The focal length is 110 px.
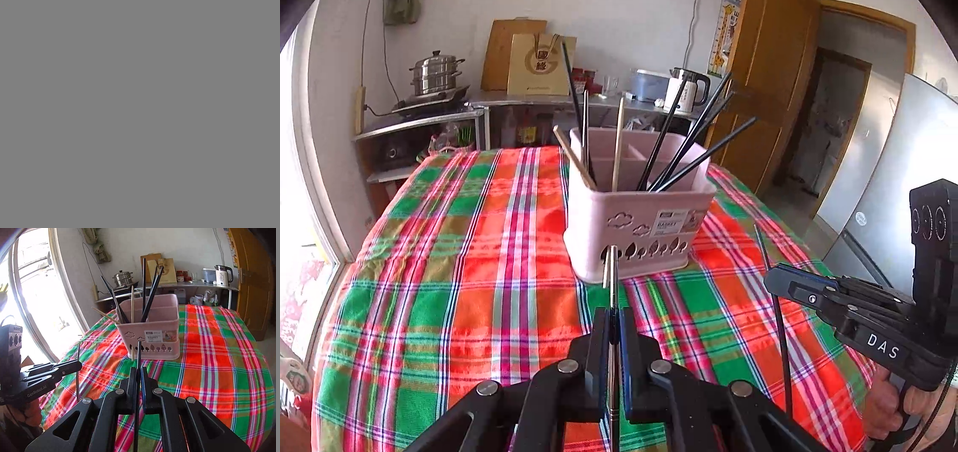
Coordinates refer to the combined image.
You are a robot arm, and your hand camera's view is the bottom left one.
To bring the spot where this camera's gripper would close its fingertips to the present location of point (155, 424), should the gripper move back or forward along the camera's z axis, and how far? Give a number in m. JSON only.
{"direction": "forward", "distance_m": 0.022}

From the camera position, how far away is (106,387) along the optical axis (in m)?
0.239

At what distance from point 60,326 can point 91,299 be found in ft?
9.424

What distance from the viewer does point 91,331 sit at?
0.509m

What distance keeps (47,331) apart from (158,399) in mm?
3827

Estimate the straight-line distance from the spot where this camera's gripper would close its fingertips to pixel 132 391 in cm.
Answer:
4.9

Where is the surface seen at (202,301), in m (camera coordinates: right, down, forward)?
(0.872, -0.566, 1.146)

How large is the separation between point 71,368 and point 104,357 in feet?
0.588

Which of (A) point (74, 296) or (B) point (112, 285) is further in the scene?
(B) point (112, 285)

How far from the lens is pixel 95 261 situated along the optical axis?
3.849 feet

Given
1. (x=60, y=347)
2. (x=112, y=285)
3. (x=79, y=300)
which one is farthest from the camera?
(x=60, y=347)

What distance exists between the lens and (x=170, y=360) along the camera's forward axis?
0.260 metres

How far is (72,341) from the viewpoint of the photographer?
210.3 centimetres

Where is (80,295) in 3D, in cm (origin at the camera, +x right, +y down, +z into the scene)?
(-74.2, -63.9, 115.4)

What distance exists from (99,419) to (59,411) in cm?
28.4

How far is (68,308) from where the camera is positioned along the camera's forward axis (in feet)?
3.917

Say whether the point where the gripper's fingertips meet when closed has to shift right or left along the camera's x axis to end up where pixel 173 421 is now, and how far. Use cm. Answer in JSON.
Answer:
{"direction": "right", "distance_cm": 1.9}

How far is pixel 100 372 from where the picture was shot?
0.283 metres

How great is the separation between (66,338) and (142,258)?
2540 millimetres

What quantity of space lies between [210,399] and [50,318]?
4.020 metres

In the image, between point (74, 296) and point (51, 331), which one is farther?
point (51, 331)

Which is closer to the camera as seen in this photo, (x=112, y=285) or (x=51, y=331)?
(x=112, y=285)

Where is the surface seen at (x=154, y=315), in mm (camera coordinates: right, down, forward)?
(41, -68, 245)

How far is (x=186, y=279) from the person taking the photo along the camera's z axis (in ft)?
3.533

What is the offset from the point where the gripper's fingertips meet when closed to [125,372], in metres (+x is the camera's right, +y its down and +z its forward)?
(-0.032, 0.038, 0.134)

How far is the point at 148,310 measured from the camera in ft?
0.683

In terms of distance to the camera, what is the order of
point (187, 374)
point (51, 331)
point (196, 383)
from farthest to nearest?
point (51, 331), point (187, 374), point (196, 383)
